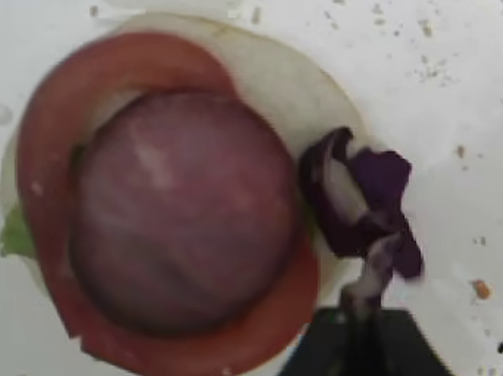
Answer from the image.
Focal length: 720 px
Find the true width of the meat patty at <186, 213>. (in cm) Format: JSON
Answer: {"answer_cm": 5.3}
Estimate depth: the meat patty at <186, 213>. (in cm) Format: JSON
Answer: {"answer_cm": 17.2}
